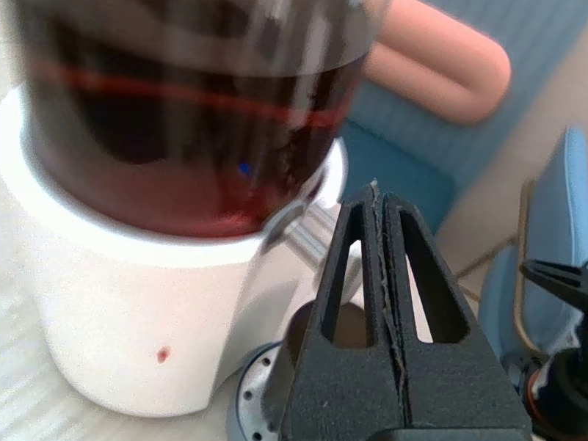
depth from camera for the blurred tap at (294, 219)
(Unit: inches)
11.4 in

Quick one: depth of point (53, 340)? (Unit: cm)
40.2 cm

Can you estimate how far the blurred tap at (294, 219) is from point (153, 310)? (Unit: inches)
4.0 in

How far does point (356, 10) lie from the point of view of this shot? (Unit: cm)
23.2 cm

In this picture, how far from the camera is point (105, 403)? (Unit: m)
0.416 m

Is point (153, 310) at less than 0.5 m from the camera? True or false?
true

